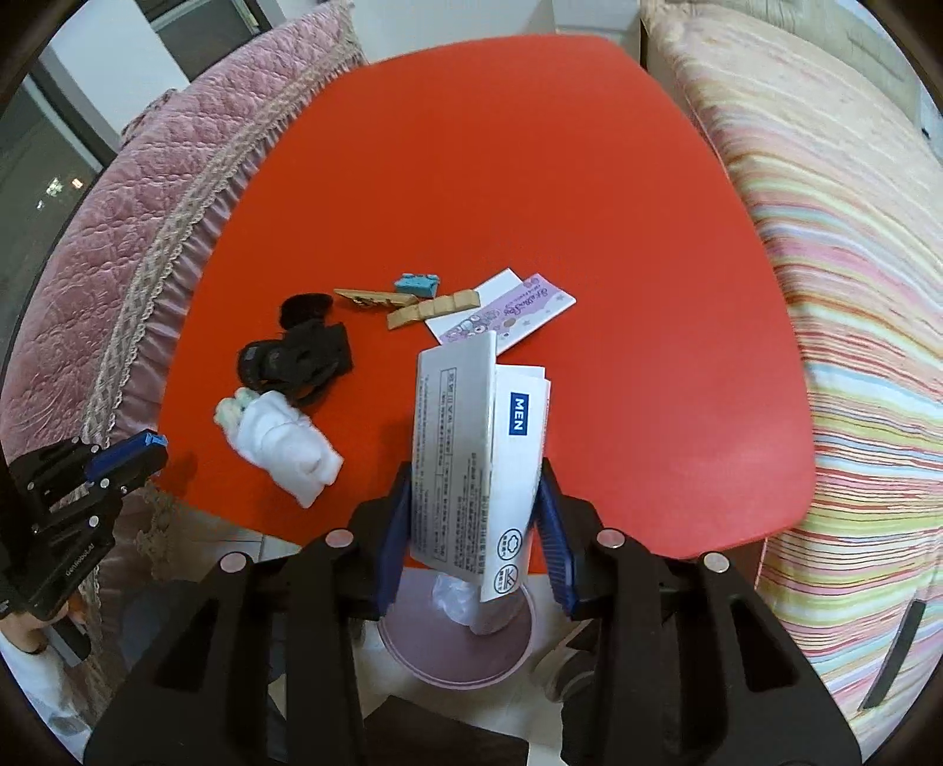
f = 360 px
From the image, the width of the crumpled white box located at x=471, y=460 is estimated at 3.8 centimetres.
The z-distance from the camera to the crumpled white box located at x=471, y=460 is 8.9 centimetres.
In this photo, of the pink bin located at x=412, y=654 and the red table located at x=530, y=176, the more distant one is the pink bin.
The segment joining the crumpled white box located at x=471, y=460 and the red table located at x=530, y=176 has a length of 25.0 centimetres.
